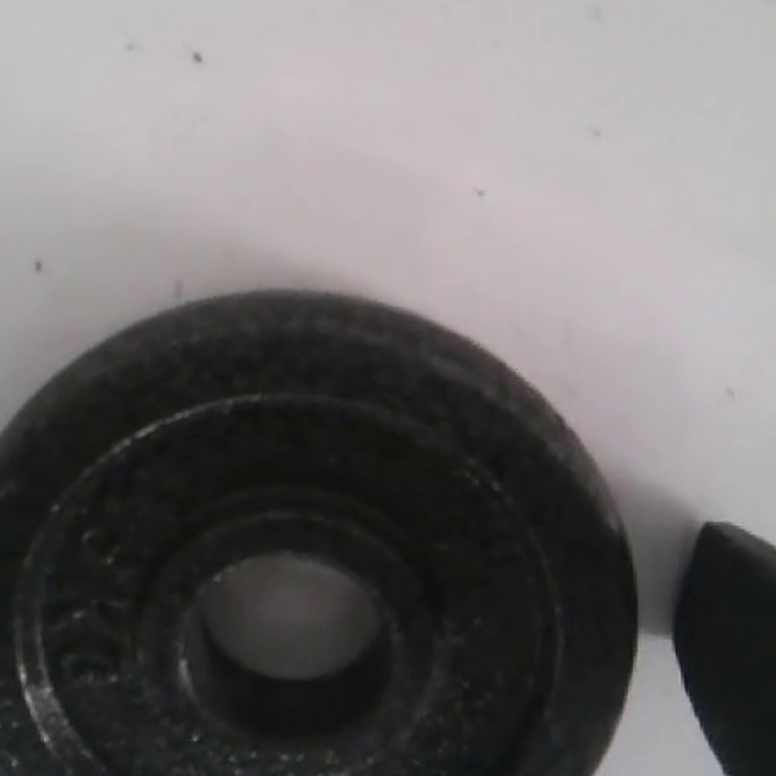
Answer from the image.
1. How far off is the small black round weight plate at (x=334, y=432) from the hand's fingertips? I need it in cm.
approx 2.5 cm
